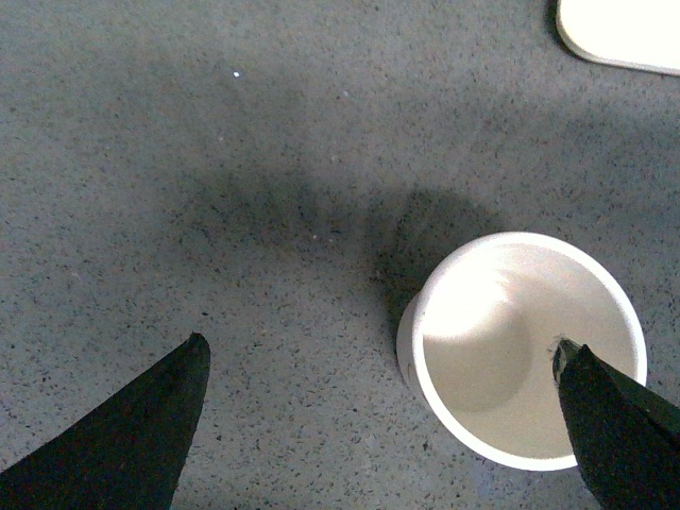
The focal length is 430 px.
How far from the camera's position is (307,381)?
0.235 metres

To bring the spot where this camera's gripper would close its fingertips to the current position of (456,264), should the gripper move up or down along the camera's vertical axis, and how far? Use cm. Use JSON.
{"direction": "up", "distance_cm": 2.0}

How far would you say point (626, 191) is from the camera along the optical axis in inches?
10.26

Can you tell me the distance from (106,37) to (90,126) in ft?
0.229

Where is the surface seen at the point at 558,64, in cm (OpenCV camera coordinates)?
(14.8, -13.4, 28.5)

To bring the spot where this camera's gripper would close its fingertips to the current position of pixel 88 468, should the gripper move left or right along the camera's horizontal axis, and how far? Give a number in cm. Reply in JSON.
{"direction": "left", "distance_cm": 4.5}

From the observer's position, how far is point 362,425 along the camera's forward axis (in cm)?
23.0

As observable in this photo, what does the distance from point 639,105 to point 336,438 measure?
28.5 cm

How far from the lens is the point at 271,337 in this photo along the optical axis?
24.0cm

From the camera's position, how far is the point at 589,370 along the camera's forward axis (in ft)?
0.288

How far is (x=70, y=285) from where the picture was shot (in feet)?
0.800

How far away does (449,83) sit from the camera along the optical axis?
0.919 ft

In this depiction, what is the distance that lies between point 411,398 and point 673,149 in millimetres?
230

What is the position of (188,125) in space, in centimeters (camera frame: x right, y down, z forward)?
(-9.7, -8.7, 27.2)

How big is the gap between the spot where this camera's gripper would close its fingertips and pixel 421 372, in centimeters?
5.9

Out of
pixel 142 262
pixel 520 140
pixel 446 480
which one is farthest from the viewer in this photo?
pixel 520 140

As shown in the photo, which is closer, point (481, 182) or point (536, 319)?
point (536, 319)

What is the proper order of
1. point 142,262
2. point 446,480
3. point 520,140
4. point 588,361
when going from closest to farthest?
point 588,361
point 446,480
point 142,262
point 520,140

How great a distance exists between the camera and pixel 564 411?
0.316 feet

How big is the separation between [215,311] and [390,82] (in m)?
0.185

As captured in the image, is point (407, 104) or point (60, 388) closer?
point (60, 388)

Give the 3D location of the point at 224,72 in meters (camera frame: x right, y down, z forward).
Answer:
(-0.077, -0.126, 0.282)

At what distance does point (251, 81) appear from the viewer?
0.281 metres

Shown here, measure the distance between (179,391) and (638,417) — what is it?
86 millimetres

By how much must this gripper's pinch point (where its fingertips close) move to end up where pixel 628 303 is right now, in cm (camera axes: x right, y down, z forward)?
(10.8, -0.4, 6.9)

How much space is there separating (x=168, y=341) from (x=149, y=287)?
0.034 metres
